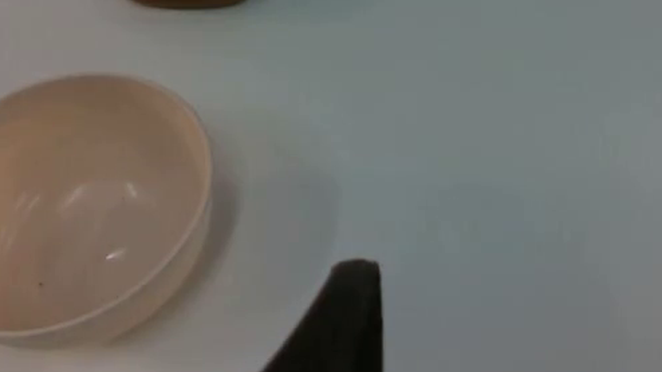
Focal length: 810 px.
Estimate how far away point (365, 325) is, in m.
0.10
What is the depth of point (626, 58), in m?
0.52
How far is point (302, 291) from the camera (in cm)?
42.2
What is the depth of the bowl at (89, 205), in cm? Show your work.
Actual size ≈ 13.8 cm
Edges: (100, 75), (100, 340)
Size in pixels = 340 − 75 = 265 px
Distance = focal length × actual size / size in pixels = 810 × 13.8 / 265 = 42.2 cm
